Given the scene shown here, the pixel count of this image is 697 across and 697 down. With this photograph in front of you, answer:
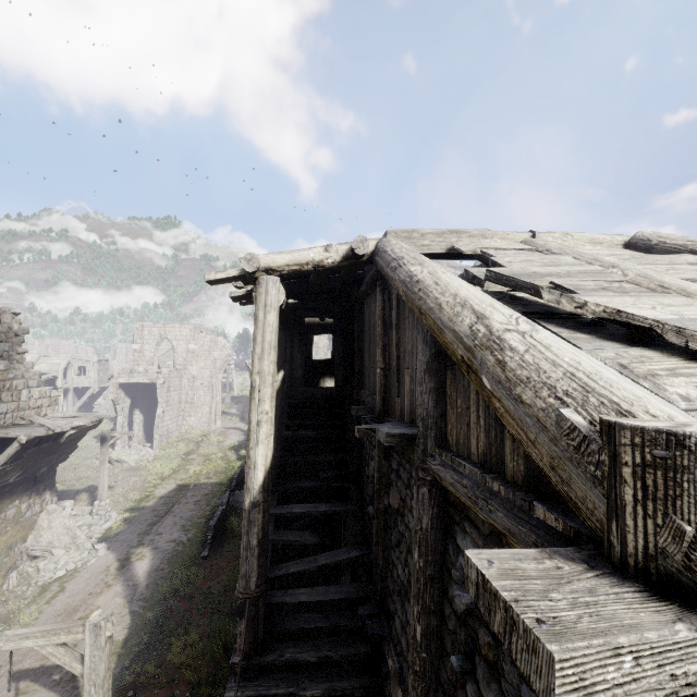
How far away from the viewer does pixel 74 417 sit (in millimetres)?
15305

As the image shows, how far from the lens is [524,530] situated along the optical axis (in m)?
1.86

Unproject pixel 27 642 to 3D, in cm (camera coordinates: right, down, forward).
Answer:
(-495, 453, 538)

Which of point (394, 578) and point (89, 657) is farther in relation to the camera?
point (89, 657)

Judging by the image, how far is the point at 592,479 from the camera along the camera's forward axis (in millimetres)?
1353

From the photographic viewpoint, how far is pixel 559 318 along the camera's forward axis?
2.76 meters

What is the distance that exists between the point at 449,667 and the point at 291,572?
441 centimetres

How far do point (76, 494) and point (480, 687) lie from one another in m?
26.3

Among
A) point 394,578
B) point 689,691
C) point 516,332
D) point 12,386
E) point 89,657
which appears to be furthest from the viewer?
point 12,386

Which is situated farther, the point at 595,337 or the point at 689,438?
the point at 595,337

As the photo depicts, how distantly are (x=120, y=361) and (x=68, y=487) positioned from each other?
57566 mm

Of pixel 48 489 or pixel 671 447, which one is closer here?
pixel 671 447

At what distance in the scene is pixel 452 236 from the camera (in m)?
6.04

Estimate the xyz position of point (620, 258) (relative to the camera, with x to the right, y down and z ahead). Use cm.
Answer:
(389, -129, 499)

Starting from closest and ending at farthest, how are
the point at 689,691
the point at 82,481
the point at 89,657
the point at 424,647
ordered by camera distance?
the point at 689,691
the point at 424,647
the point at 89,657
the point at 82,481

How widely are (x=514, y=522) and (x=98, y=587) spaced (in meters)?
17.1

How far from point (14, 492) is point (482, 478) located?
61.3 ft

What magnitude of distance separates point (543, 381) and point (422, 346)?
1.87 m

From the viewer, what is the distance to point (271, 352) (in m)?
5.82

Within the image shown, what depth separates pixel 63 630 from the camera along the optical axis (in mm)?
5480

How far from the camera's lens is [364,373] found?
792cm

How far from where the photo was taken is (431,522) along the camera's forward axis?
3.23m

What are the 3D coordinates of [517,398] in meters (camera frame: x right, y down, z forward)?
(0.91, 0.27, 1.87)
